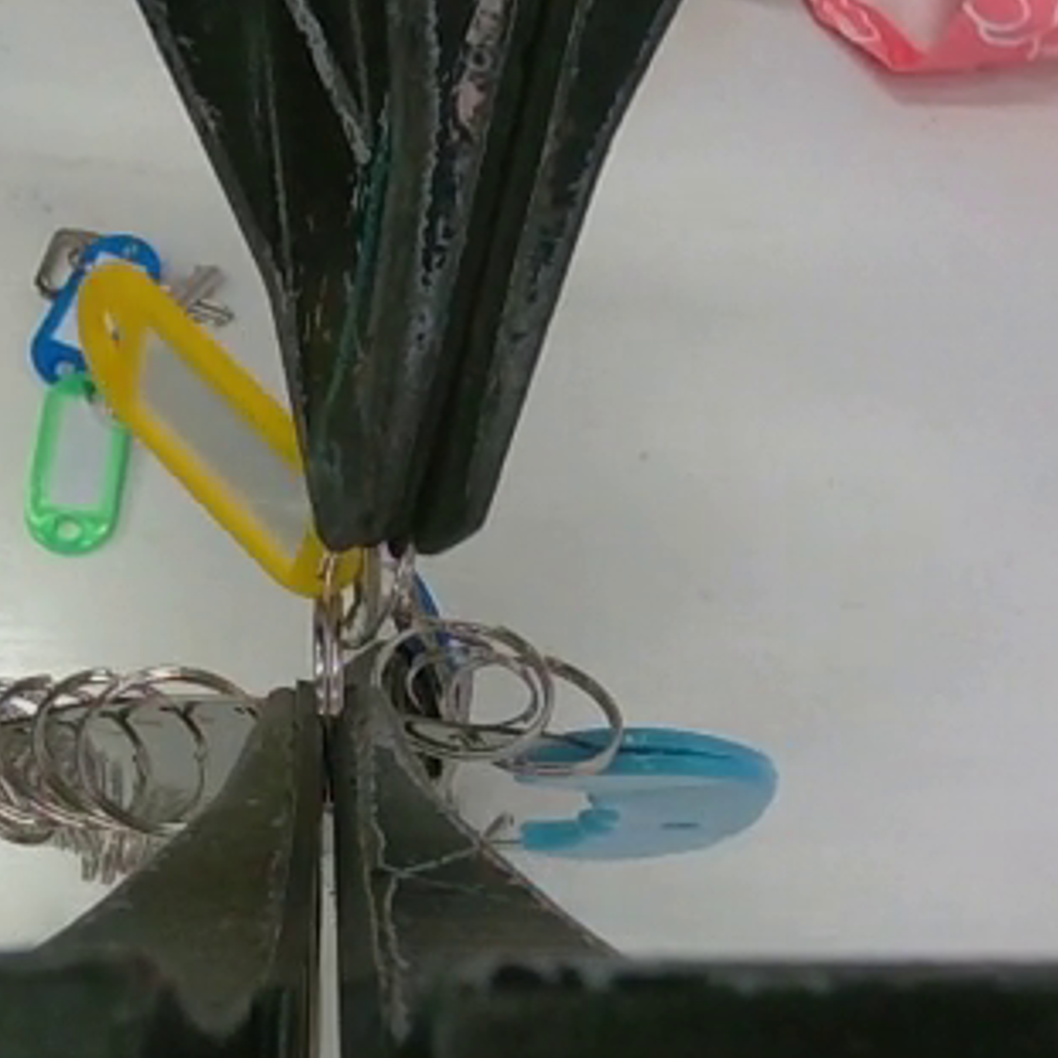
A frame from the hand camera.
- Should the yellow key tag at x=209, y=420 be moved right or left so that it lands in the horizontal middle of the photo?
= right
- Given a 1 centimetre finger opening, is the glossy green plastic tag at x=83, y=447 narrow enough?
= no
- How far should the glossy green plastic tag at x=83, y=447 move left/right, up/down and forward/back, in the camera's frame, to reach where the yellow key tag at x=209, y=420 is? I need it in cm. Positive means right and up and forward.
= (+3.0, +0.8, +1.3)
